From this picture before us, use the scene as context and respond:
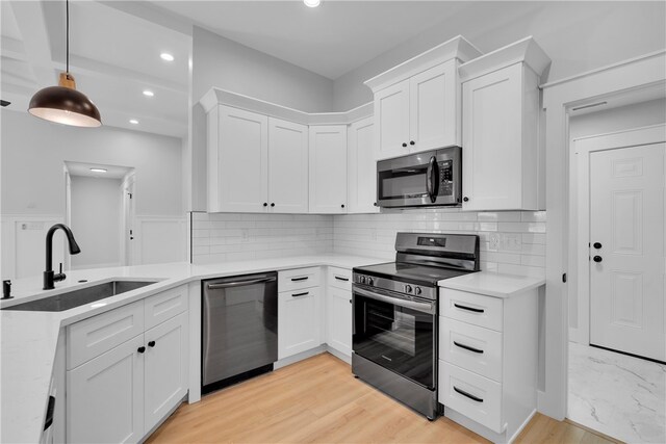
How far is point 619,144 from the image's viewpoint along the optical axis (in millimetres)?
3047

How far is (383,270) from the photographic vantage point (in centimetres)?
250

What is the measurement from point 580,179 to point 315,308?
3.06m

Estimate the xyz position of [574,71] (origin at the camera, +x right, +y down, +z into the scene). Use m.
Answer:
(1.60, -1.00, 2.08)

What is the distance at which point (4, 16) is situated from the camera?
2.60 meters

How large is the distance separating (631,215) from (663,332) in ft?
3.51

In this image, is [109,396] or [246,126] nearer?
[109,396]

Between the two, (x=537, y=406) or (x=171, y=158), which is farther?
(x=171, y=158)

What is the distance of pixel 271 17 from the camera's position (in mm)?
2771

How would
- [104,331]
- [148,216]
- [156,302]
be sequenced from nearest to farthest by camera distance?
[104,331]
[156,302]
[148,216]

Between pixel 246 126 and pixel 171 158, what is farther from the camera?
pixel 171 158

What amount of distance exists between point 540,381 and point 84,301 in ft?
10.2

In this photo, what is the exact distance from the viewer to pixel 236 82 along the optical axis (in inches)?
125

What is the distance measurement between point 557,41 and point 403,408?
2.80m

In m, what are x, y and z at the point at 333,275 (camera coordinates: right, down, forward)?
(0.00, 0.50, 2.99)

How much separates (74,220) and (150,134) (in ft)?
11.6

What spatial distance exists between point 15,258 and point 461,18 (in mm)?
6506

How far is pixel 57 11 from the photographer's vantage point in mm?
2580

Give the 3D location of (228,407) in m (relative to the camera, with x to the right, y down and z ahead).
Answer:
(-0.76, 1.35, 2.29)

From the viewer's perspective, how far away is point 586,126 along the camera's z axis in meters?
3.25

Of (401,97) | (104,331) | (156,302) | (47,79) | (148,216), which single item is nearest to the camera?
(104,331)

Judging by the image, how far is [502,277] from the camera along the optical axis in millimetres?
2252

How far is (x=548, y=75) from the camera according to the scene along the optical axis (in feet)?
7.18
